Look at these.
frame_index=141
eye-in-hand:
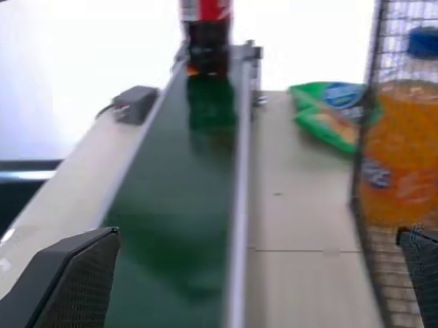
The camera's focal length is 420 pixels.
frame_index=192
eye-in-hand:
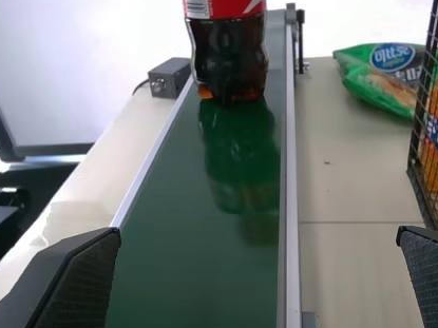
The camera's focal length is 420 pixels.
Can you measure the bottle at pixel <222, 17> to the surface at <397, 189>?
approx. 19.2 centimetres
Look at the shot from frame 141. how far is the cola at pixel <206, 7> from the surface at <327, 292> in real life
approx. 34.5 centimetres
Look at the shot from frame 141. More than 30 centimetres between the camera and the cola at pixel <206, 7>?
yes
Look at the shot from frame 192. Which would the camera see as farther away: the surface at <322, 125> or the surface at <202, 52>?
the surface at <322, 125>
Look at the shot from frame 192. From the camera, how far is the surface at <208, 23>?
approx. 30.4 centimetres
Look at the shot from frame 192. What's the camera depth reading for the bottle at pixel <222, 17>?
approx. 29.8 centimetres
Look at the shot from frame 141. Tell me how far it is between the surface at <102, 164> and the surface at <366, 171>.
approx. 29.1 centimetres
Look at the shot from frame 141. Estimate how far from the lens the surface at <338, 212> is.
approx. 38.3 centimetres
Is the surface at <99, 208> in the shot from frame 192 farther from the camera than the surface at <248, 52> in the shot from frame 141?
no
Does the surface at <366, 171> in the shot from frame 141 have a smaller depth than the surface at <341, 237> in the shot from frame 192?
no
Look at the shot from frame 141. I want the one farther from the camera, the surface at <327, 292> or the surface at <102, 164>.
the surface at <102, 164>
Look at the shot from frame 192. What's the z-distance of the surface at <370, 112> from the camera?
approx. 46.7 centimetres
